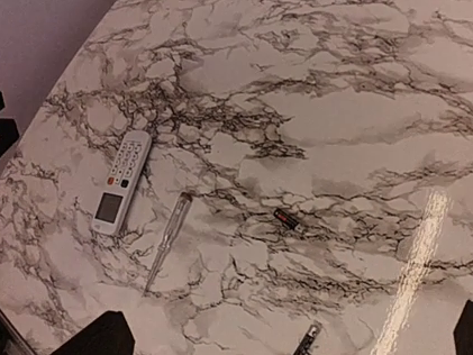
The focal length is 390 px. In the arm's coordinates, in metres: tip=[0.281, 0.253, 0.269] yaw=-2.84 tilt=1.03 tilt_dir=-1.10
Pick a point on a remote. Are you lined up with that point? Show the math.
Remote: pixel (121, 180)
Spot straight below the gripper: (372, 339)
Error right in the picture ≈ -0.291 m
Error up in the picture ≈ 0.189 m
Picture right, in the arm's axes = (cos(yaw), sin(yaw)) = (cos(-2.84), sin(-2.84)) = (-0.955, -0.297)
Picture up, in the arm's axes = (-sin(yaw), cos(yaw)) = (0.297, -0.955)
Move = error right × picture right + error up × picture up = -0.291 × (-0.955, -0.297) + 0.189 × (0.297, -0.955) = (0.334, -0.094) m
New position = tip + move = (0.281, 0.253) + (0.334, -0.094) = (0.615, 0.159) m
Length of the move = √(0.334² + (-0.094)²) = 0.347 m
Lined up (within 0.02 m)? 0.347 ≥ 0.02, so no
